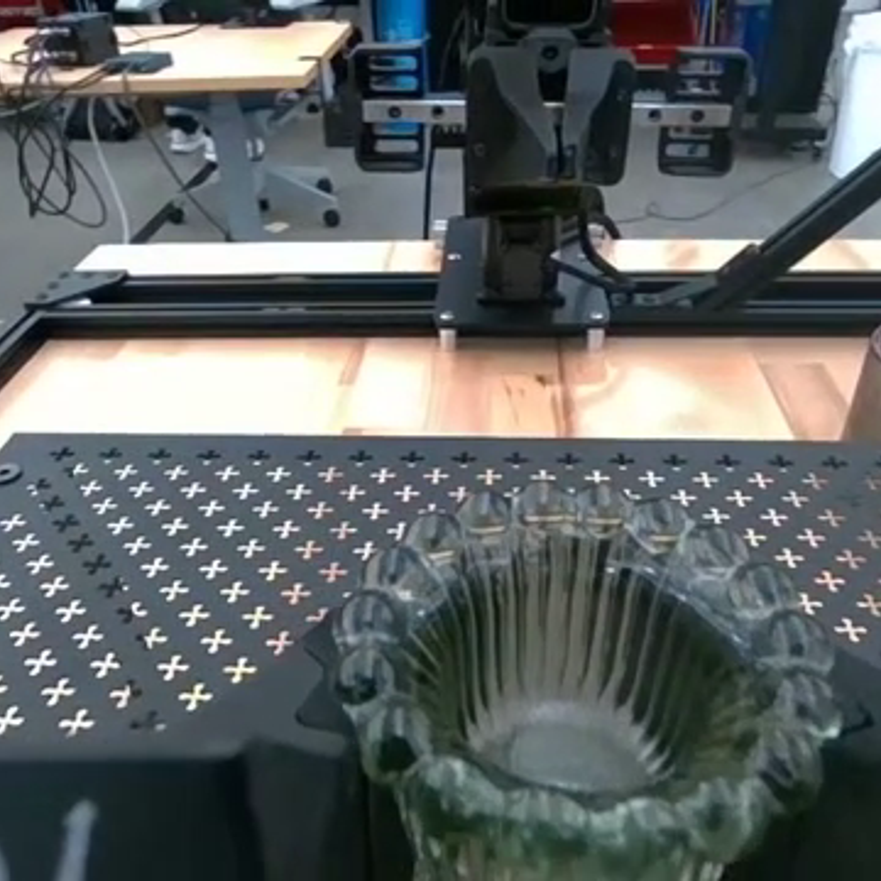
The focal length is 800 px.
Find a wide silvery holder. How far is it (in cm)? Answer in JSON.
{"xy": [632, 649], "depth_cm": 8.3}
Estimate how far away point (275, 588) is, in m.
0.20
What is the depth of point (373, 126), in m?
0.38
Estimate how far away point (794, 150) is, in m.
3.62
